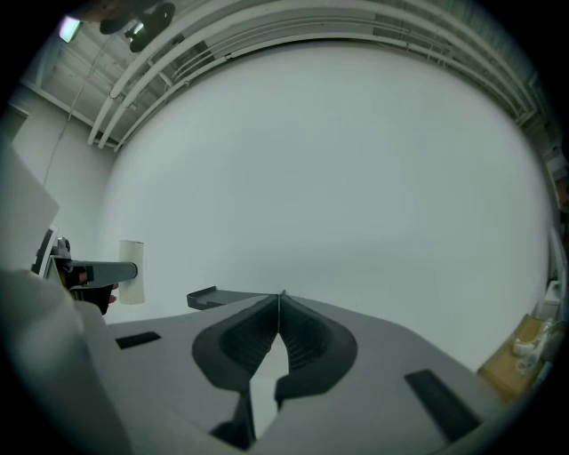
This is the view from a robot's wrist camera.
closer: point (179, 297) or point (393, 133)	point (393, 133)
sensor-to-point (167, 226) distance (centimeters)	35.7
d(point (240, 241), point (173, 144)) (centimeters)	60.1
point (240, 241) distance from viewpoint (centimeters)	28.7
